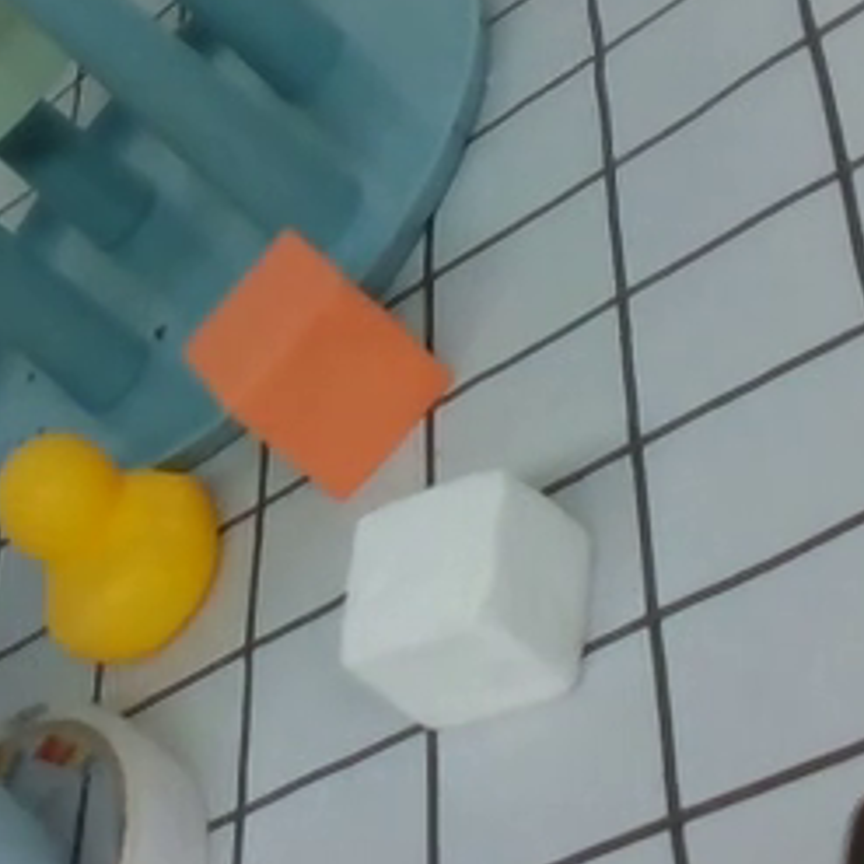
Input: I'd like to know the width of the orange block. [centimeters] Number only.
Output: 4.2
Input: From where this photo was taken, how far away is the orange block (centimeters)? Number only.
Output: 38.4
